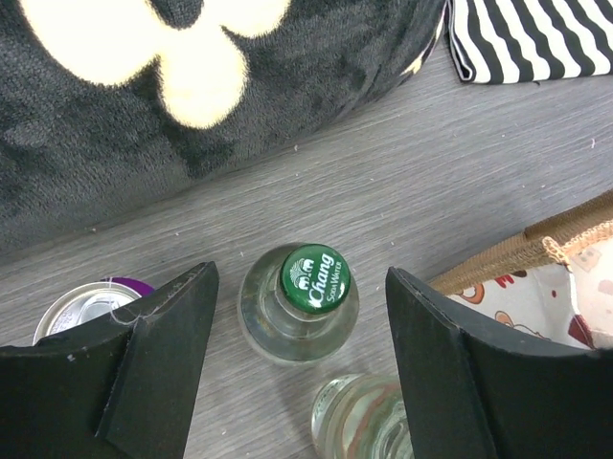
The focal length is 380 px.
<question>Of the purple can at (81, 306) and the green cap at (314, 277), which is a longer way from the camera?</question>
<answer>The purple can.</answer>
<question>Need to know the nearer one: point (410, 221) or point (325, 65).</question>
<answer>Point (325, 65).</answer>
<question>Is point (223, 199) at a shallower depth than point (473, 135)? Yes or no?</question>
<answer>Yes.</answer>
